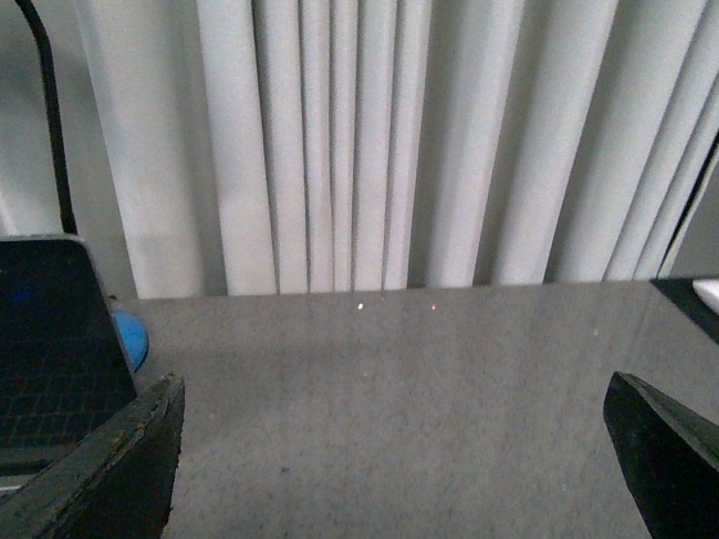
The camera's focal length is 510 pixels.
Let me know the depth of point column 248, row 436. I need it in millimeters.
Approx. 415 millimeters
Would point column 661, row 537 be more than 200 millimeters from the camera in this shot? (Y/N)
N
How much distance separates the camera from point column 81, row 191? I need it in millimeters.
Approx. 524 millimeters
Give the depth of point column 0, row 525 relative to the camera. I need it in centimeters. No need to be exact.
Approx. 6 centimeters
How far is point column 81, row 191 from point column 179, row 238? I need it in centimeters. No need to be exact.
Approx. 11 centimeters
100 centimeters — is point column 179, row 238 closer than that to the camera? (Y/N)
Y
